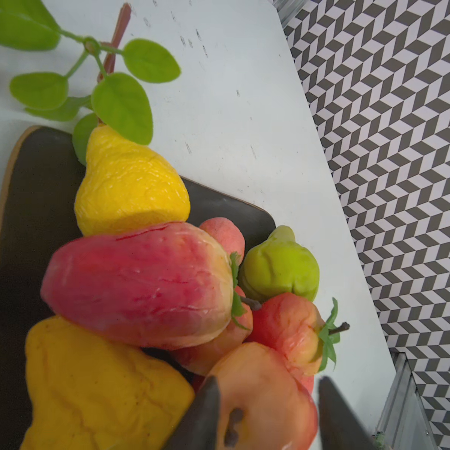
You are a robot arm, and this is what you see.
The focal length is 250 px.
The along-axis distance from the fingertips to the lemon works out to 6.1cm.
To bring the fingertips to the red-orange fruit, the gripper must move 0.3cm to the right, 1.7cm down and 0.4cm forward.
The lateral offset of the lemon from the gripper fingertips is 6.2cm to the left.
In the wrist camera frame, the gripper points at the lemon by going up.
